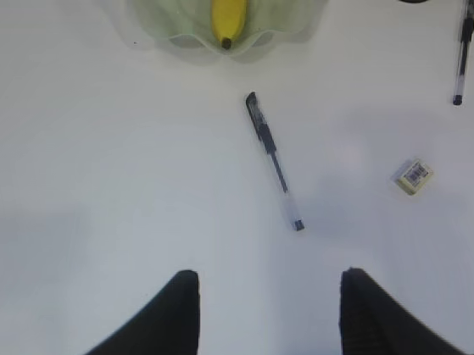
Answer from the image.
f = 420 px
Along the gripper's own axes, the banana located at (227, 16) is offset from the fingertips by 40mm left, 84mm up and 343mm forward.
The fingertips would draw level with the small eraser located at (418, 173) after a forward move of 300mm.
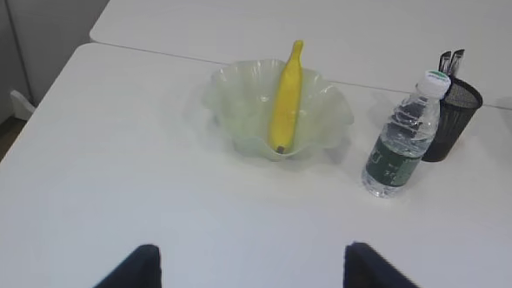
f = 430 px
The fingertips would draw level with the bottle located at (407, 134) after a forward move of 390mm.
